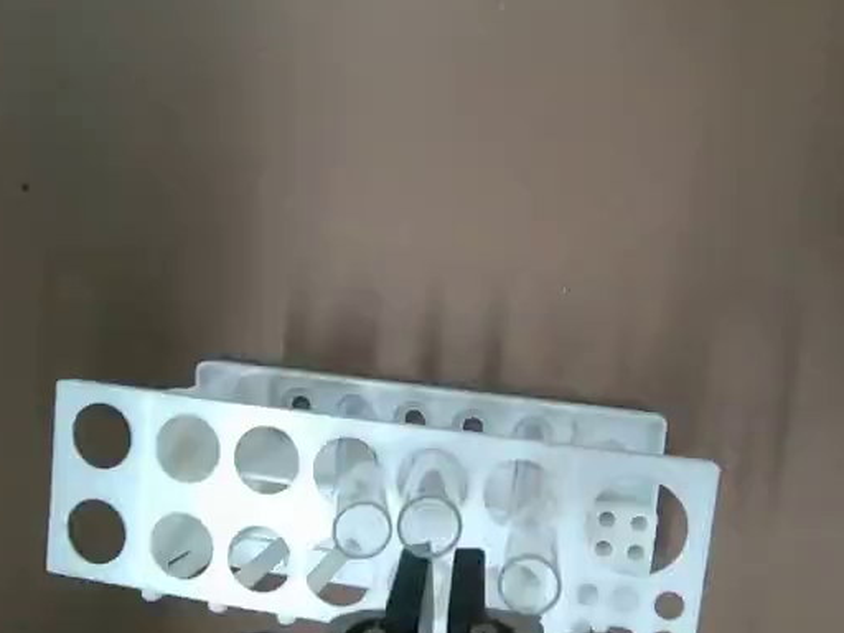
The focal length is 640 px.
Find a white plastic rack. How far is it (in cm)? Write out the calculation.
Location: (198, 450)
Edges: (53, 464), (707, 548)
Apparent size = √((707 − 53)² + (548 − 464)²) = 659 px
Physical size ≈ 21.8 cm
Depth = focal length × physical size / apparent size = 640 × 21.8 / 659 = 21.2 cm
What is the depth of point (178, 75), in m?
0.30
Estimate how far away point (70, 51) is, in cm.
30.9
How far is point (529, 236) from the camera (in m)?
0.29
